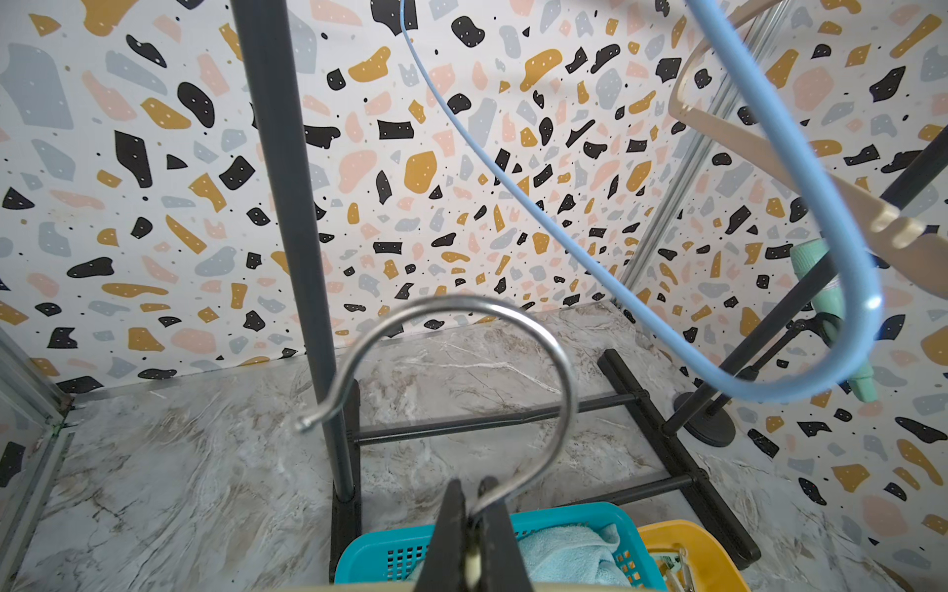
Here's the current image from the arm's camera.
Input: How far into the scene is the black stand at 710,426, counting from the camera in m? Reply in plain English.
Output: That's 0.665m.
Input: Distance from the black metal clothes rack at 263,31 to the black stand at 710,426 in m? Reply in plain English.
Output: Just about 0.845m.
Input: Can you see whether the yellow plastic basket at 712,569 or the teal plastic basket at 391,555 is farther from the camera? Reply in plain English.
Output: Farther: the yellow plastic basket
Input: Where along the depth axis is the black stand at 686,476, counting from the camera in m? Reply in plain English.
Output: Looks like 0.551m.
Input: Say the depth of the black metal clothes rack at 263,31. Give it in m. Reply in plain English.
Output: It's roughly 0.142m from the lens.
